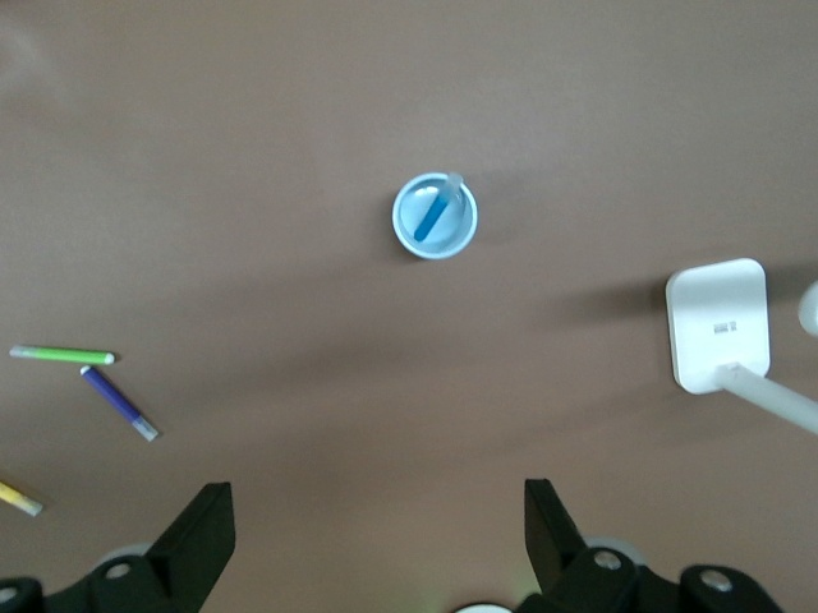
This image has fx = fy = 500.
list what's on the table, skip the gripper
markers, small round container, white device with an arm

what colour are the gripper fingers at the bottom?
They're black.

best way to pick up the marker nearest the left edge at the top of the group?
Close the fingers across its narrow width near the middle, then lift straight up.

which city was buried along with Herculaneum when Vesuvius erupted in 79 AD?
Pompeii

How far off is the blue cup near (435, 217) from the hand's fingertips?
44.8 cm

